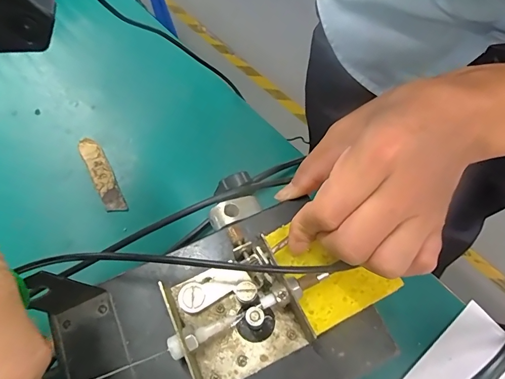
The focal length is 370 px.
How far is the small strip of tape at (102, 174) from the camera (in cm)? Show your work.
Endpoints: (85, 137), (117, 211)
True size: about 7.3 cm
Size in the image = sqrt((117 - 85)^2 + (211 - 137)^2) = 81 px
Depth = focal length * true size / size in the image = 370 * 7.3 / 81 = 33.3 cm
